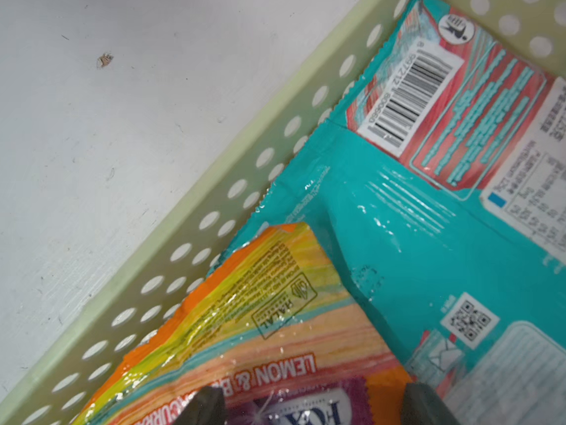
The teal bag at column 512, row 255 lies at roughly 0.108 metres from the camera.
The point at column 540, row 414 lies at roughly 0.101 metres from the camera.
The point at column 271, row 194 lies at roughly 0.136 metres from the camera.
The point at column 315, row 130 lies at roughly 0.135 metres from the camera.
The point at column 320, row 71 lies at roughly 0.118 metres from the camera.
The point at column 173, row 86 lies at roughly 0.211 metres from the camera.
